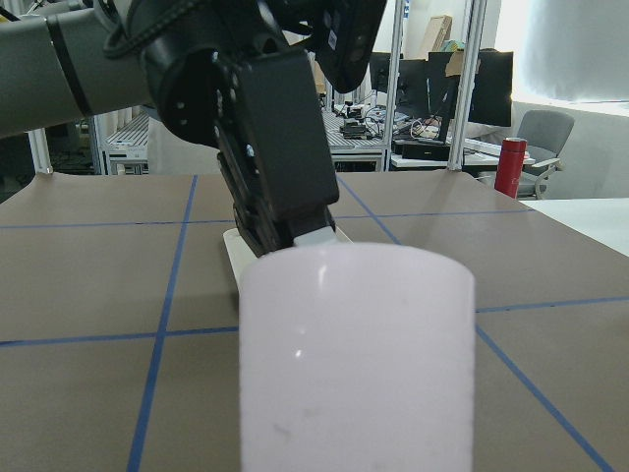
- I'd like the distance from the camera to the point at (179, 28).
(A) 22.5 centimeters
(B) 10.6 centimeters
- (A)
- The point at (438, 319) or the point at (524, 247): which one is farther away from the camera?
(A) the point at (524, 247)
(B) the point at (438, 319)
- (A)
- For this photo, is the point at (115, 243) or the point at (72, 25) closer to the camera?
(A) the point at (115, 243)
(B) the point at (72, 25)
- (B)
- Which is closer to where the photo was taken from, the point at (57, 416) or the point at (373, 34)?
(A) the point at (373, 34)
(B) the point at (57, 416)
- (A)
